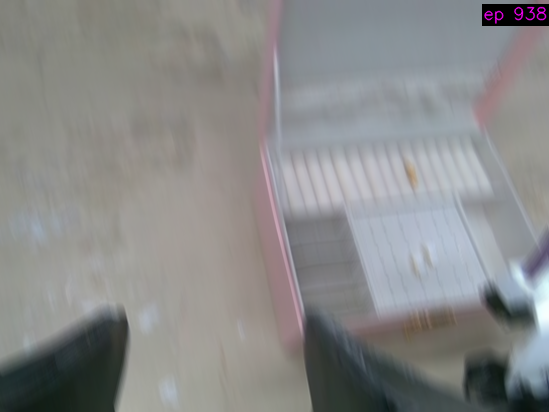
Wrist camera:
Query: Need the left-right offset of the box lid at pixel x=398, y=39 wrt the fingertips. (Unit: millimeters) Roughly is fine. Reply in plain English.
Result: 140 millimetres to the right or so.
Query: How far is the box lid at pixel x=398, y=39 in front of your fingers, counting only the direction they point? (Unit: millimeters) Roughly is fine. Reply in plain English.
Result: That'd be 279 millimetres.
